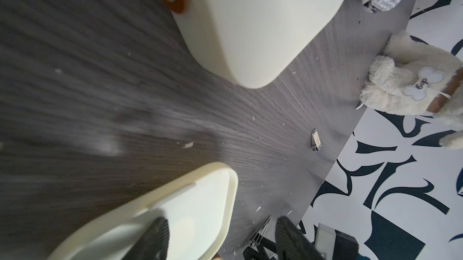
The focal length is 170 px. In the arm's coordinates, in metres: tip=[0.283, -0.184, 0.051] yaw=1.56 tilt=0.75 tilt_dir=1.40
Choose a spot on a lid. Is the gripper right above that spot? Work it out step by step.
Lid: pixel (194, 194)
Spot straight below the gripper: (194, 200)
Gap right in the image ≈ 0.000 m
Gap up in the image ≈ 0.004 m
Image right, in the arm's axes = (cos(yaw), sin(yaw)) = (cos(1.56), sin(1.56)) = (0.011, 1.000)
Image up, in the arm's axes = (-sin(yaw), cos(yaw)) = (-1.000, 0.011)
Move = gap right · image right + gap up · image up = 0.000 · (0.011, 1.000) + 0.004 · (-1.000, 0.011) = (-0.004, 0.000) m
New position = tip + move = (0.283, -0.184) + (-0.004, 0.000) = (0.279, -0.184) m
Distance to move = √((-0.004)² + 0.000²) = 0.004 m
Lined up (within 0.02 m)? 0.004 < 0.02, so yes
